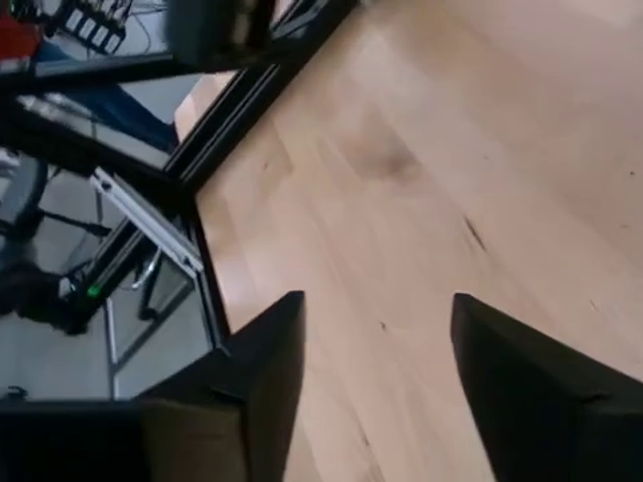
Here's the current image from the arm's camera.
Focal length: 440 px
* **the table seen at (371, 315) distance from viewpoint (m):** 0.308
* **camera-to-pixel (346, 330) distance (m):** 0.320
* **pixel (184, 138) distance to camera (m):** 0.544
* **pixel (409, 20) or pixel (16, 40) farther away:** pixel (16, 40)
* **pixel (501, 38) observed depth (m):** 0.305
